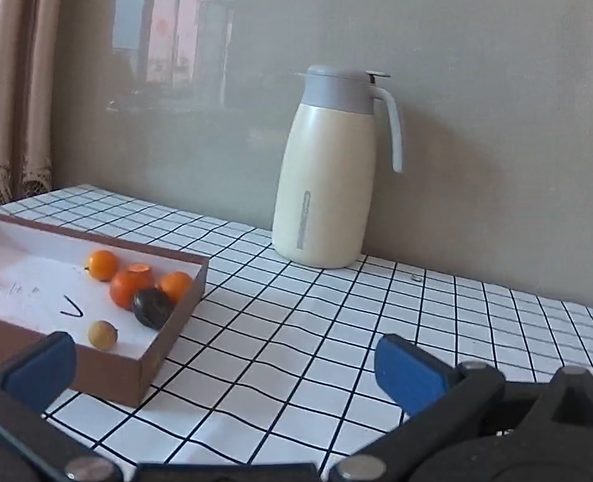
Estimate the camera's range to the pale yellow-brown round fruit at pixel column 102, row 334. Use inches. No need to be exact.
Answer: 14 in
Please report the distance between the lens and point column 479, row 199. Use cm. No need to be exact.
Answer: 67 cm
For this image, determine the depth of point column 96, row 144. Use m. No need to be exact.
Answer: 0.85 m
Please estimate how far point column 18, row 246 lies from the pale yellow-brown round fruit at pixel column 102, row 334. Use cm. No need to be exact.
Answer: 24 cm
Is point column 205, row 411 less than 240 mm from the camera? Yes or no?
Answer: No
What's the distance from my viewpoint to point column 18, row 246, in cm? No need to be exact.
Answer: 51 cm
